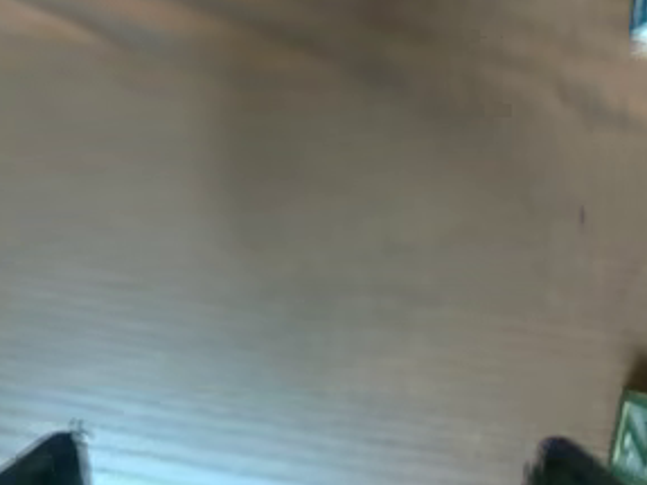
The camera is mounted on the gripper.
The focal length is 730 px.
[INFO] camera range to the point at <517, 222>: 26.2 centimeters
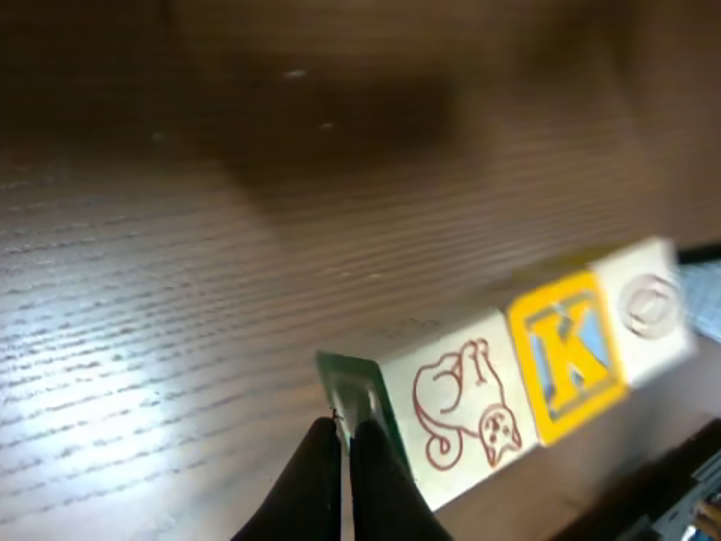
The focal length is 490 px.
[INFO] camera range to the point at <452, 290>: 20.6 centimeters
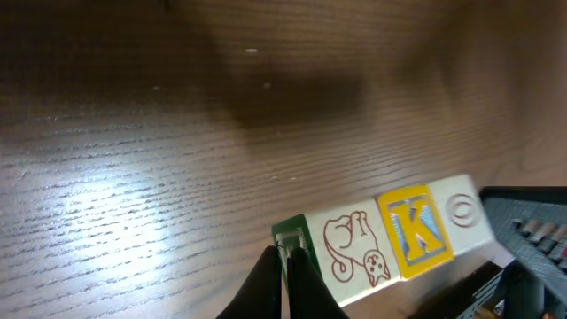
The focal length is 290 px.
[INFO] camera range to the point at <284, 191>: 16.8 centimeters
